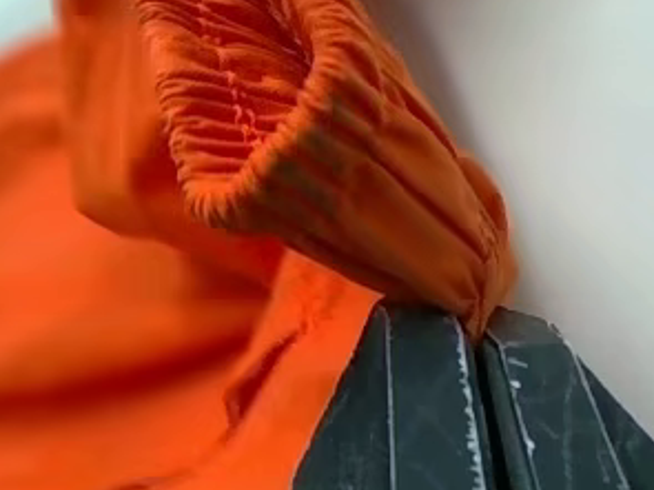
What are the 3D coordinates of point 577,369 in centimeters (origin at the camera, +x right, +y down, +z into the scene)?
(2.0, 1.0, 7.0)

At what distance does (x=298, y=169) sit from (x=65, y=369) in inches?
5.60

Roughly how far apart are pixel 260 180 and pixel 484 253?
23mm

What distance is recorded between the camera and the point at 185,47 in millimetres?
87

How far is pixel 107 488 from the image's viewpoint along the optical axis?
172 mm

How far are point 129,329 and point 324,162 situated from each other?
0.132 metres

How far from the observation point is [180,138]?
0.081 metres

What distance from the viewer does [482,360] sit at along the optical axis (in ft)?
0.240

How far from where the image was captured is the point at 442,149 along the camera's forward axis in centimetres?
7.9

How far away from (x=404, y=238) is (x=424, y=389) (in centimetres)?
1.4

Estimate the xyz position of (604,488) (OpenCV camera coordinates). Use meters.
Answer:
(0.020, 0.017, 0.060)

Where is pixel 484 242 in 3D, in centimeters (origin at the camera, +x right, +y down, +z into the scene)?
(1.5, 0.0, 8.0)

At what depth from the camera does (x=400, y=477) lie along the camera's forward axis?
0.202ft

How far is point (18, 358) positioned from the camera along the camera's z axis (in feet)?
0.674

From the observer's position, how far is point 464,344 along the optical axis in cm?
7.2

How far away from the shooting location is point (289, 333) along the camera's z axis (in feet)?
0.522
